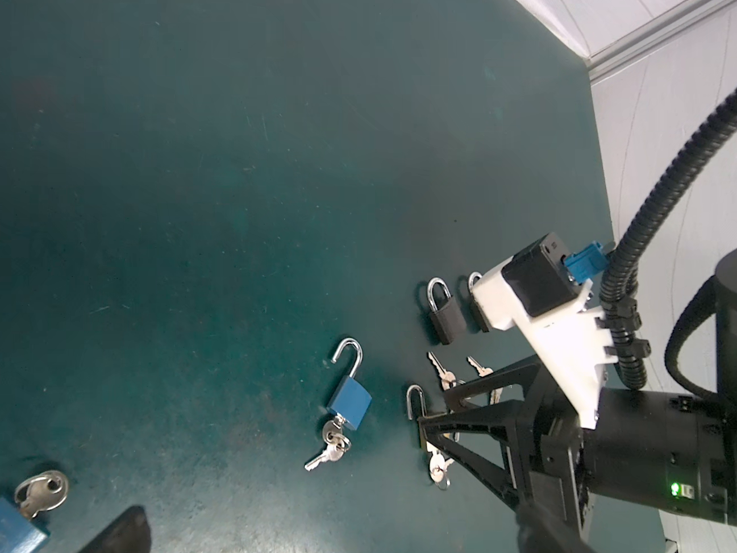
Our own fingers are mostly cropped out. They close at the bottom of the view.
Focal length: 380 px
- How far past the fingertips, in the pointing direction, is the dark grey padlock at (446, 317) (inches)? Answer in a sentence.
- Only counting the approach direction, the dark grey padlock at (446, 317) is forward of the fingertip plane by 8.6 inches.
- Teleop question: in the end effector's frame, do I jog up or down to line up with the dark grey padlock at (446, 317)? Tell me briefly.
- Move the gripper down.
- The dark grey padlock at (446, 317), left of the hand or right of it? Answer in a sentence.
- In the photo, the dark grey padlock at (446, 317) is found to the right of the gripper.
